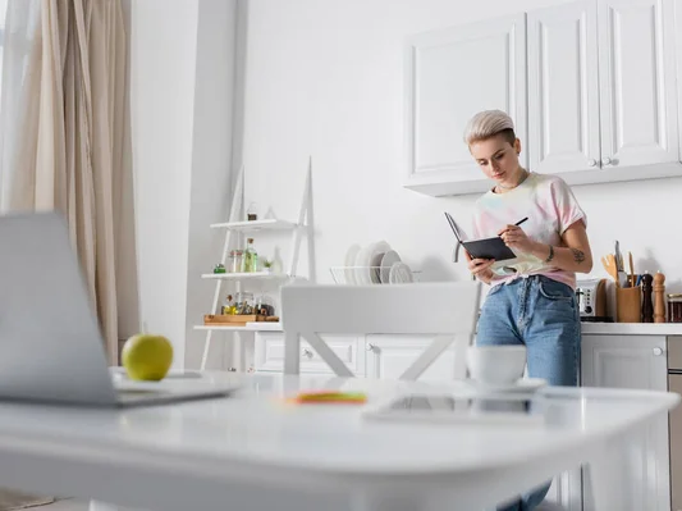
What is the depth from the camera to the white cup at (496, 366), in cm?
97.3
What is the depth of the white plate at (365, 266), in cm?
347.5
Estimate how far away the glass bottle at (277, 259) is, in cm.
402.0
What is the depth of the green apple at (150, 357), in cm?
108.7
